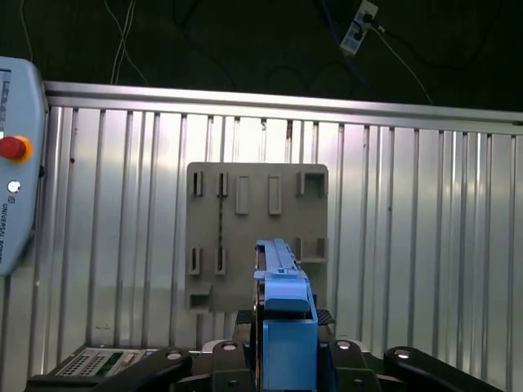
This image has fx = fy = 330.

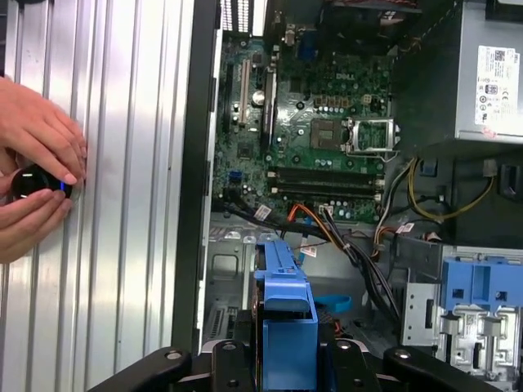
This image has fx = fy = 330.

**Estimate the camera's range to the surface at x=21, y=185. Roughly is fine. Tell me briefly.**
That's 40 cm.

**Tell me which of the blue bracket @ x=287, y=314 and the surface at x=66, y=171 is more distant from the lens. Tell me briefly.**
That's the surface at x=66, y=171.

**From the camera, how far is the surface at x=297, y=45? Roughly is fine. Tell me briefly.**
Close to 44 cm.

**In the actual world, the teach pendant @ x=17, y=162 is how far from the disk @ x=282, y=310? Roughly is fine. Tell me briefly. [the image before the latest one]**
Around 46 cm.

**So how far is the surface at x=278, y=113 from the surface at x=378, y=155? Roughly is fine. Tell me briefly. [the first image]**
roughly 17 cm

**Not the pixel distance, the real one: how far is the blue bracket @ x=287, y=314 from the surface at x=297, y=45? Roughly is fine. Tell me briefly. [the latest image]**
That's roughly 40 cm.

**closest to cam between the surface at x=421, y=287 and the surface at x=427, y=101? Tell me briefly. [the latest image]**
Pretty sure it's the surface at x=421, y=287.

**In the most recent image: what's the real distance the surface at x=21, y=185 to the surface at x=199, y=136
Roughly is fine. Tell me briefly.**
Close to 27 cm.

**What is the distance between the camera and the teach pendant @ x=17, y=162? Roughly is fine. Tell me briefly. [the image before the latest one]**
It's 43 cm away.

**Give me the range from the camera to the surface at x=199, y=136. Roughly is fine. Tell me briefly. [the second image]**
It's 29 cm away.

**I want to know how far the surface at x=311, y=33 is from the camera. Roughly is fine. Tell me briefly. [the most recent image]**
41 cm.

